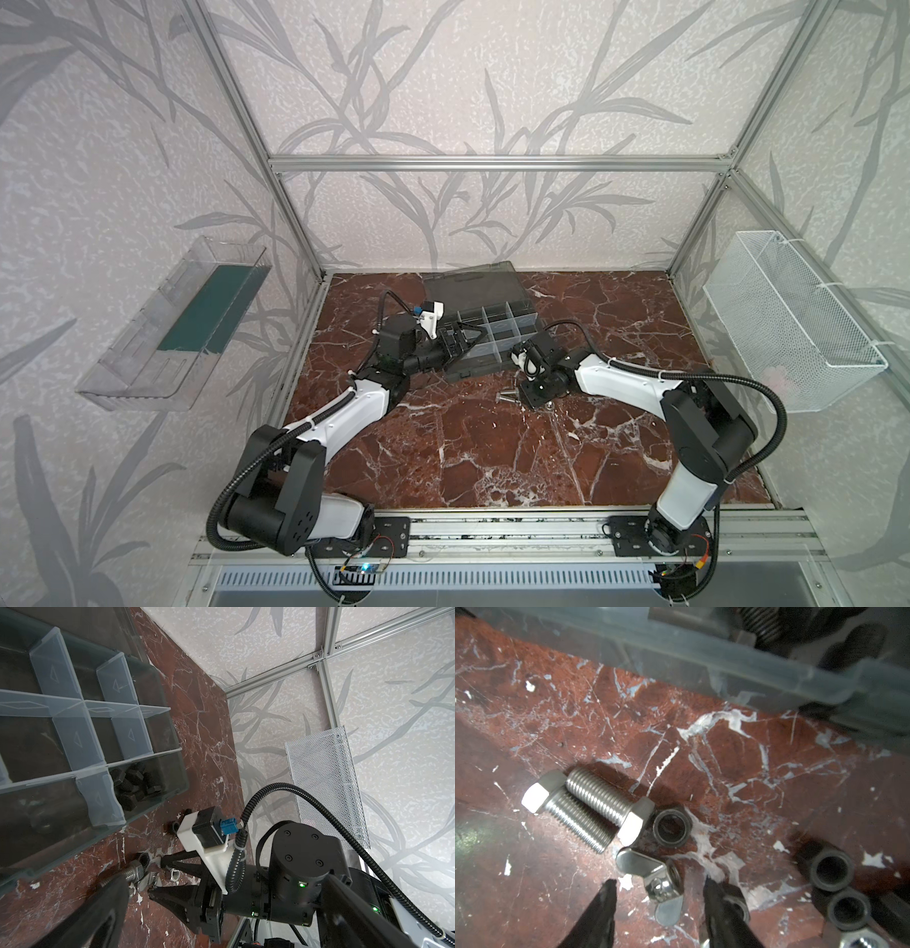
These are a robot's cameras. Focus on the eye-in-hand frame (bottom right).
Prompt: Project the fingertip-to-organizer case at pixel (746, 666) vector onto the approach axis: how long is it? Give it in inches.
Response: 0.2

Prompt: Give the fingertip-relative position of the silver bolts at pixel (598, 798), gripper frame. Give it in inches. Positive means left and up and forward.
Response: (1.2, 1.3, 1.0)

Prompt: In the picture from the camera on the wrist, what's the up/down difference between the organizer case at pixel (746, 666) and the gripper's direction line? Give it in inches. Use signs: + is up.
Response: 3.5

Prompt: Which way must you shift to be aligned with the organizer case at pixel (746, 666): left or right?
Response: right

